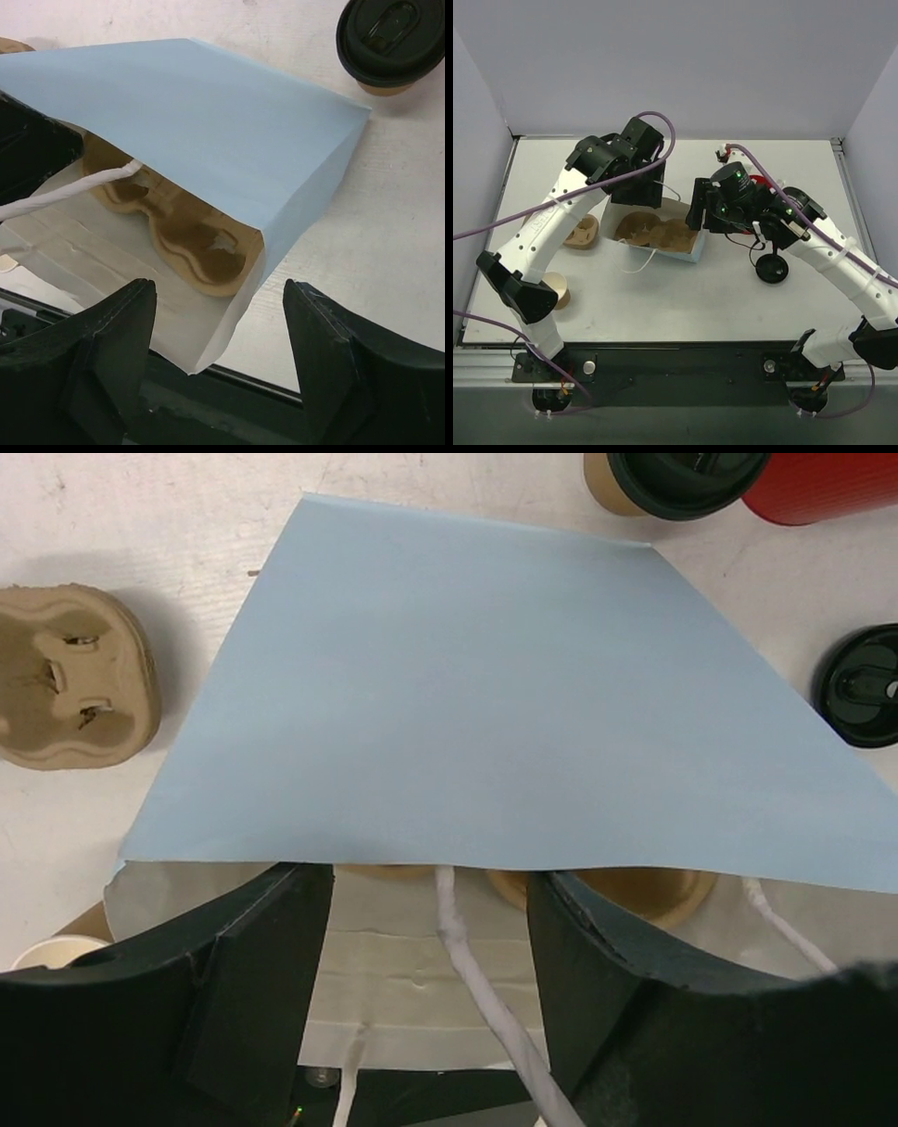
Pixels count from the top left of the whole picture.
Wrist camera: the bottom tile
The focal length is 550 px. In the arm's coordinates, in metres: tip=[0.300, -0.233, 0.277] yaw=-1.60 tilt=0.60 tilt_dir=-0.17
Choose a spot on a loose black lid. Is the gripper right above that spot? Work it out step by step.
Loose black lid: pixel (863, 685)
Spot straight below the gripper: (409, 716)
Error right in the image ≈ 0.335 m
Error up in the image ≈ 0.024 m
Image right, in the arm's axes = (cos(yaw), sin(yaw)) = (cos(-1.60), sin(-1.60)) = (-0.029, -1.000)
Image up, in the arm's axes = (-sin(yaw), cos(yaw)) = (1.000, -0.029)
Move = error right × image right + error up × image up = 0.335 × (-0.029, -1.000) + 0.024 × (1.000, -0.029) = (0.014, -0.336) m
Target = tip + move = (0.300, -0.233) + (0.014, -0.336) = (0.314, -0.569) m
Length of the move = √(0.014² + (-0.336)²) = 0.336 m
Lined up (within 0.02 m)? 0.336 ≥ 0.02, so no
